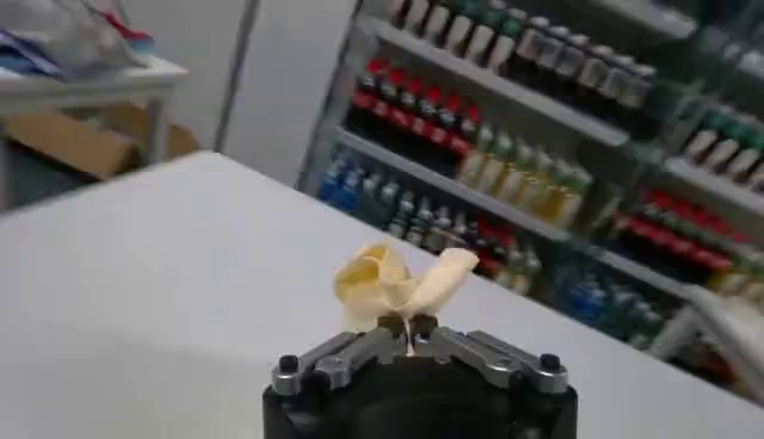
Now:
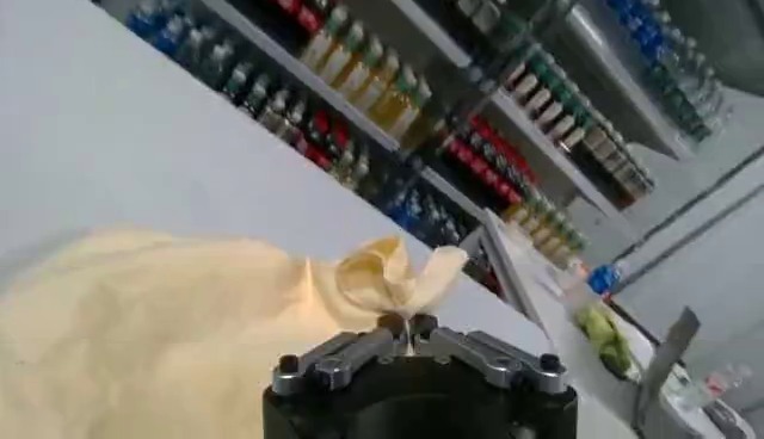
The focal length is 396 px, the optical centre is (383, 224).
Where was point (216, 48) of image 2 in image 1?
[384, 188]
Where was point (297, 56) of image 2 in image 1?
[454, 177]
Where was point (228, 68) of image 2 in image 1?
[395, 201]
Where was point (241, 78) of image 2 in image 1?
[409, 207]
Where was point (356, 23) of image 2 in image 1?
[501, 134]
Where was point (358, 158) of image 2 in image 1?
[526, 254]
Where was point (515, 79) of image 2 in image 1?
[685, 140]
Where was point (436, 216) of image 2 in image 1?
[622, 298]
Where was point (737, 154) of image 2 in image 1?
out of view
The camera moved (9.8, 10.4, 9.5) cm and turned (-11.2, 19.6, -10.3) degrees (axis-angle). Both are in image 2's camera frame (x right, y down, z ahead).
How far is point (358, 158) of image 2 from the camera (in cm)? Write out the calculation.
Same point in image 1: (526, 254)
Lens distortion: small
Corrected for the turn = (526, 254) rotated by (11.2, -19.6, 10.3) degrees = (385, 188)
Shift in y = 188 - 158 = 30 px
Pixels from centre = 188 - 224 = -36 px
Depth = (focal length * move down - pixels from centre * move ahead) / shift = (396 * 10.4 - (-36) * 9.5) / 30 = (4118.4 - (-342)) / 30 = 4460.4 / 30 = 148.7 cm
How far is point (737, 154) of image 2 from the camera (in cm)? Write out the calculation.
Same point in image 1: out of view, so can't triangulate
Depth: about 196.4 cm
